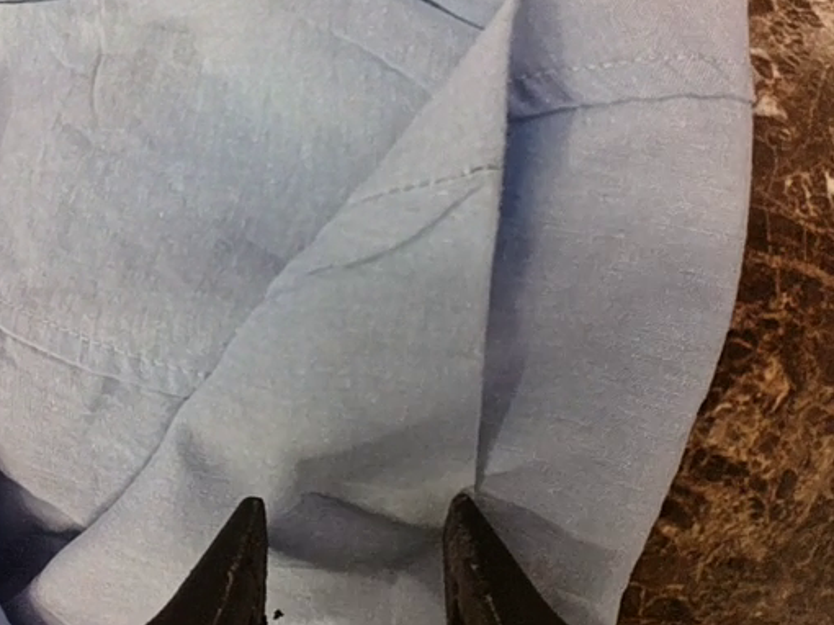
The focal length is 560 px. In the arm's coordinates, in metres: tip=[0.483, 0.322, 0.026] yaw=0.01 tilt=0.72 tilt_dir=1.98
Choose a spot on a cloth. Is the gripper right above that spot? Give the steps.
Cloth: pixel (273, 195)
Where the gripper would land: (357, 520)
Error right in the picture ≈ -0.016 m
Error up in the picture ≈ 0.062 m
Picture right, in the arm's axes = (cos(yaw), sin(yaw)) = (cos(0.01), sin(0.01)) = (1.000, 0.010)
Picture up, in the arm's axes = (-sin(yaw), cos(yaw)) = (-0.010, 1.000)
Move = error right × picture right + error up × picture up = -0.016 × (1.000, 0.010) + 0.062 × (-0.010, 1.000) = (-0.017, 0.062) m
Goal = tip + move = (0.483, 0.322) + (-0.017, 0.062) = (0.466, 0.384) m
Length of the move = √((-0.017)² + 0.062²) = 0.064 m
Lined up (within 0.02 m)? 0.064 ≥ 0.02, so no
